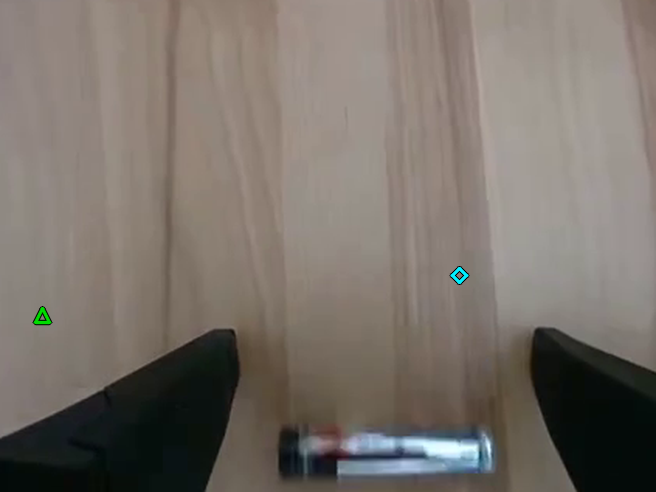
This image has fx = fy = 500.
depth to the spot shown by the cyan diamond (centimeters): 9
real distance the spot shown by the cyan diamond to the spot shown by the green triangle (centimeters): 8
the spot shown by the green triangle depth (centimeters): 9
